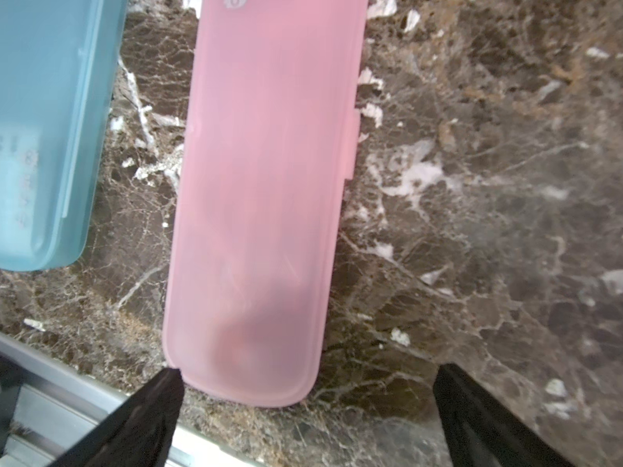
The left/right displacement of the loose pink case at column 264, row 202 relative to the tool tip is 17 mm left.
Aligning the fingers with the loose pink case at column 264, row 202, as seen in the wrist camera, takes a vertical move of 49 mm up.
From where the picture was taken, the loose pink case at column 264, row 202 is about 111 mm away.
